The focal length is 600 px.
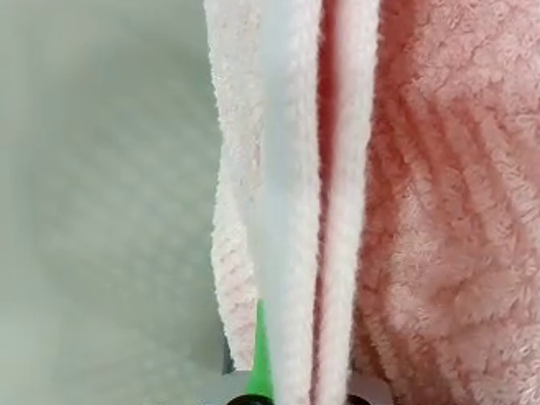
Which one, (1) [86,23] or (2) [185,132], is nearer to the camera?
(1) [86,23]

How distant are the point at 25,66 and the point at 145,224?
6.96 inches

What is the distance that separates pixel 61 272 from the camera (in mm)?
532

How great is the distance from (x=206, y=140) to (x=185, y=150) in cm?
2.1

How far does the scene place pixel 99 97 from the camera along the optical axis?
48.9 centimetres

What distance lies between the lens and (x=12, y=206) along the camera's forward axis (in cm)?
50.4

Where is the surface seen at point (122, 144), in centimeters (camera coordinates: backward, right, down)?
(-50.5, -12.8, -5.0)

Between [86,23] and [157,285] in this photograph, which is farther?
[157,285]

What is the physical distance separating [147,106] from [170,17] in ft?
0.258

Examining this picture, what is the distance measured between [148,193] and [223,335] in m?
0.163

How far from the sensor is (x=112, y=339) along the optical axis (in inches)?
22.13

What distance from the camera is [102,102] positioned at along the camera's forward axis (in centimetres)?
49.1

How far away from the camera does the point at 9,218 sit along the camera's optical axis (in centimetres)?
50.7

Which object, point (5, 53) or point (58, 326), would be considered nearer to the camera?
point (5, 53)

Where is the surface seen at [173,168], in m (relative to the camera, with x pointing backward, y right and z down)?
(-0.520, -0.085, -0.030)

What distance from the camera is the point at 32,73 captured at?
1.549ft

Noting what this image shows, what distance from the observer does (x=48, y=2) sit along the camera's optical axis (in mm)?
456
